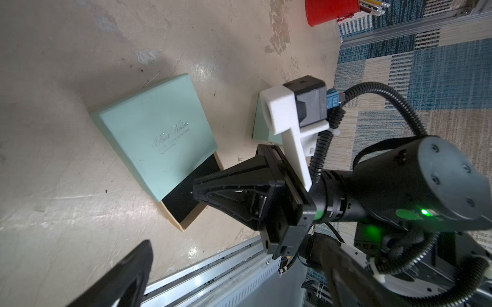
[request] In gripper-forward terms, how far away is the box at [154, 127] from the tips? In inches, please. Roughly is fine. Write numbers in words.
[reply] three inches
[request] What lateral offset do the fingertips have to make up to be aligned with the box at [154, 127]? In inches, please. Roughly is fine. Write numbers in words.
[reply] three inches to the left
